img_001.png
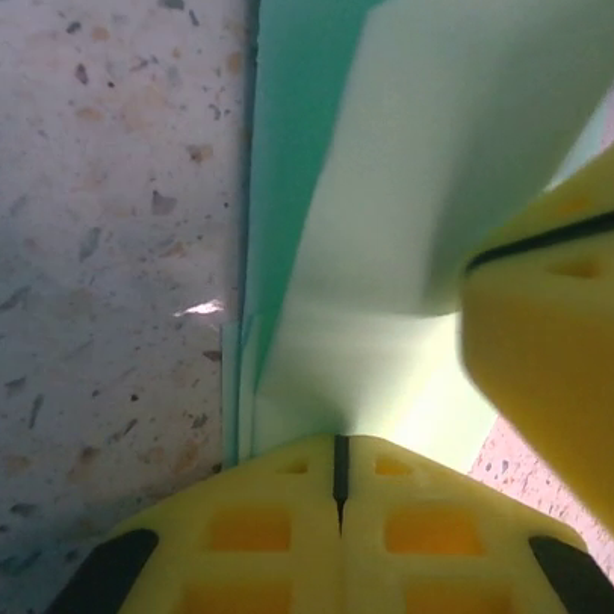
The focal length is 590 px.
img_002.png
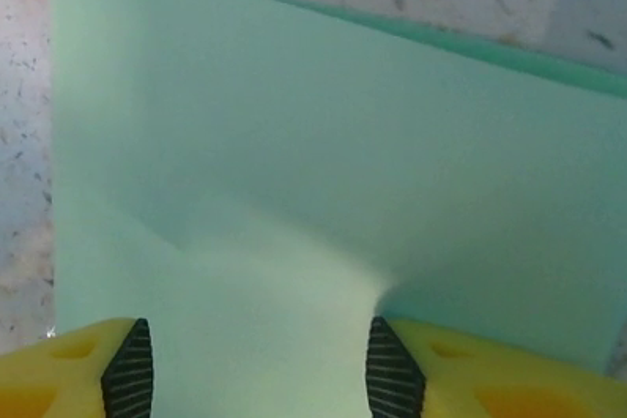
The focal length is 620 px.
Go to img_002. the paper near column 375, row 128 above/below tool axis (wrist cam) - up: 3.4 cm
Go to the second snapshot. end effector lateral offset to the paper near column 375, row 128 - right: 1.6 cm
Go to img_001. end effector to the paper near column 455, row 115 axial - 1.8 cm
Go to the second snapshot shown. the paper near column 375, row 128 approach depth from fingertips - 0.7 cm
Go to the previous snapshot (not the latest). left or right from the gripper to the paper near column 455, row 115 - right
